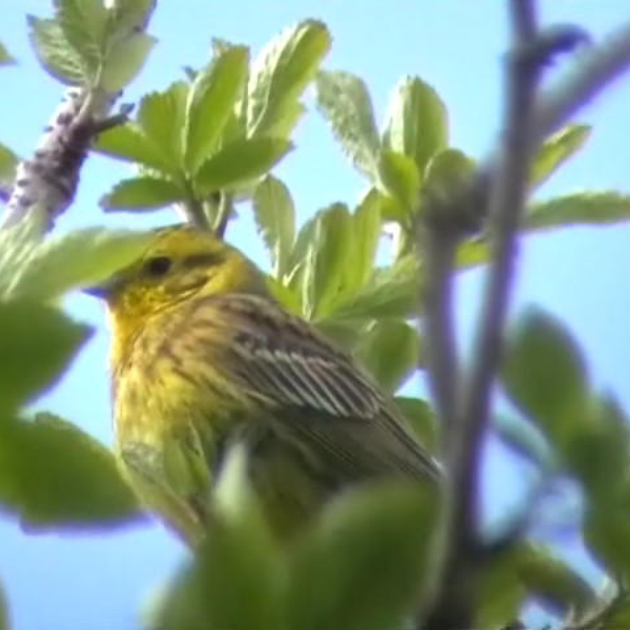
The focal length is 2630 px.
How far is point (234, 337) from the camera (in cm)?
65.2
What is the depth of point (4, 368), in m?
0.332
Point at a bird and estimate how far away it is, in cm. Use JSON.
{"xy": [236, 393], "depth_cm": 60.9}
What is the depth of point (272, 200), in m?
0.487
